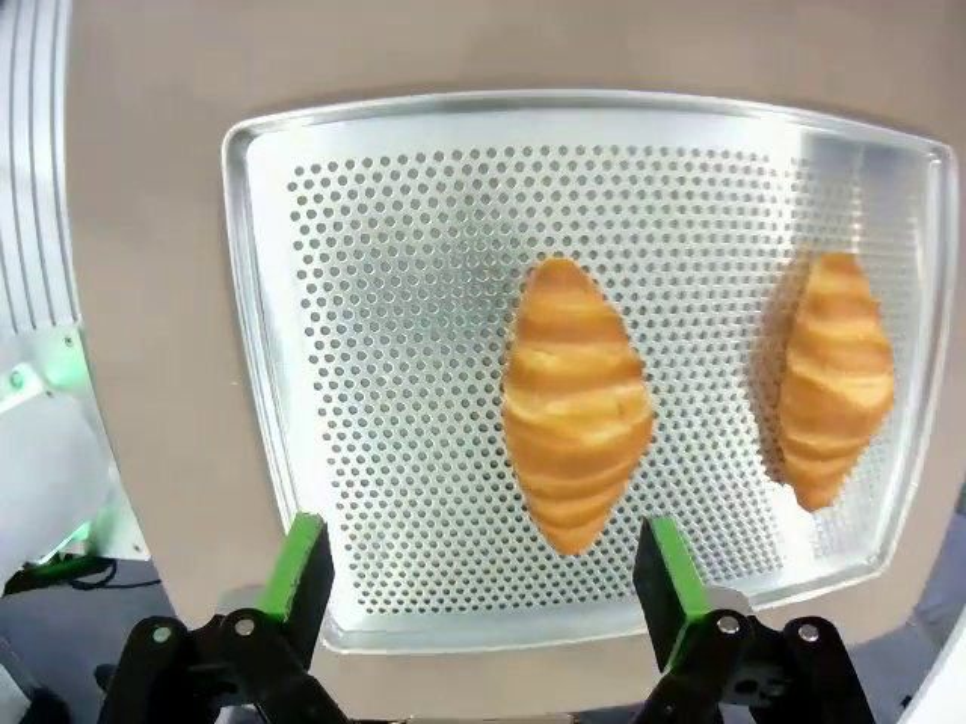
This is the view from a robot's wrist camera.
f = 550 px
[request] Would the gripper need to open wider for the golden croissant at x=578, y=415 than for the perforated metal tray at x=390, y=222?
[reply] no
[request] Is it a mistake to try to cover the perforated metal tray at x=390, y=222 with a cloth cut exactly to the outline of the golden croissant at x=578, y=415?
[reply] yes
